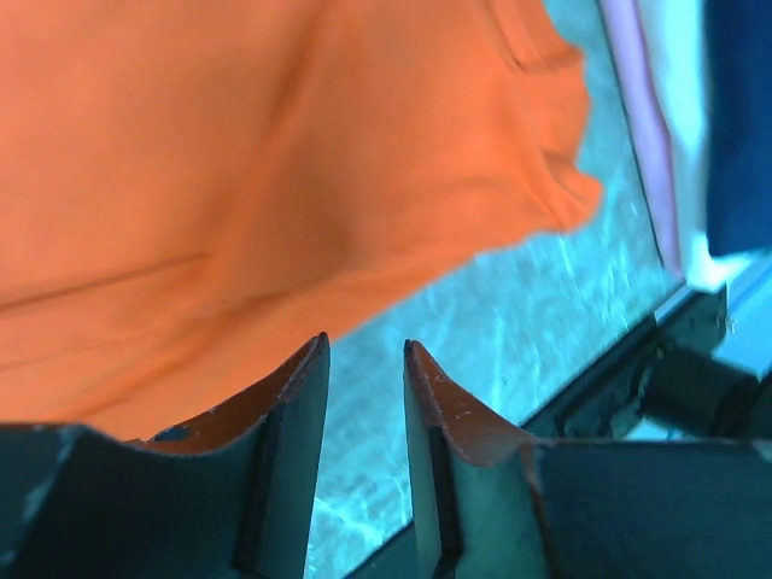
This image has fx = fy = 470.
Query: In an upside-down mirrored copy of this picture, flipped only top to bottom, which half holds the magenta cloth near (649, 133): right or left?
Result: right
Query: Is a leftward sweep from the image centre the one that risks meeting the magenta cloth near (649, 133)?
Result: no
